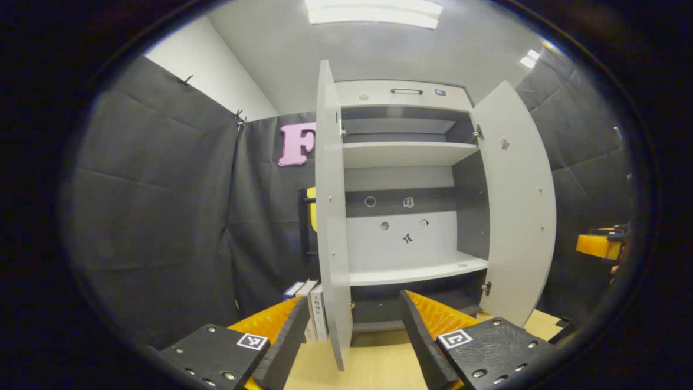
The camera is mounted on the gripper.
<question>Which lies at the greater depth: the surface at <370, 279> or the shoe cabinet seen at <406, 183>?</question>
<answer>shoe cabinet seen at <406, 183></answer>
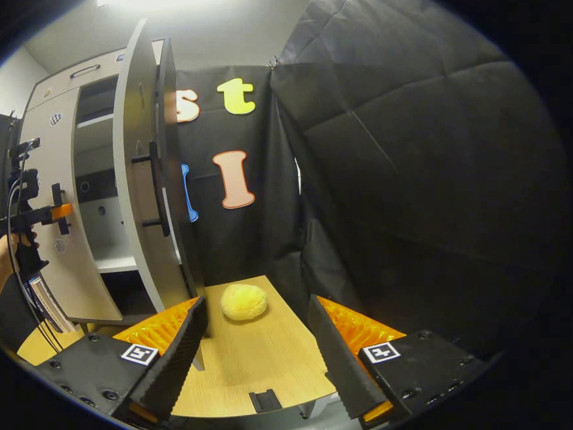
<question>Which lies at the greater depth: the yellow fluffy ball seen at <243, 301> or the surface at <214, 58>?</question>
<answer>surface at <214, 58></answer>
